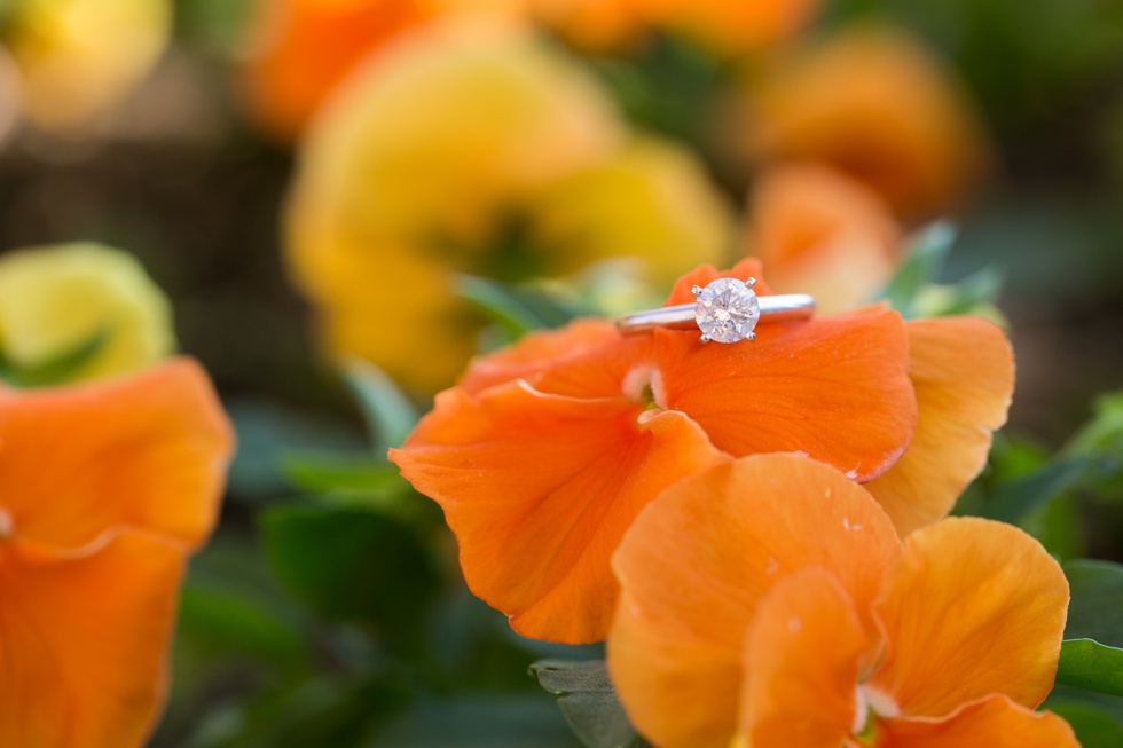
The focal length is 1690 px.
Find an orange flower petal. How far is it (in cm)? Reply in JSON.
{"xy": [547, 494], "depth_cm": 16.3}
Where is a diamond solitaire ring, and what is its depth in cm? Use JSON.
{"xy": [722, 310], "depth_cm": 16.6}
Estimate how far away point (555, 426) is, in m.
0.17
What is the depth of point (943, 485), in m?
0.16
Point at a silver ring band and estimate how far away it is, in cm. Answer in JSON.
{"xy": [688, 319], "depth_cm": 16.8}
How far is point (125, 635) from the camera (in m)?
0.18
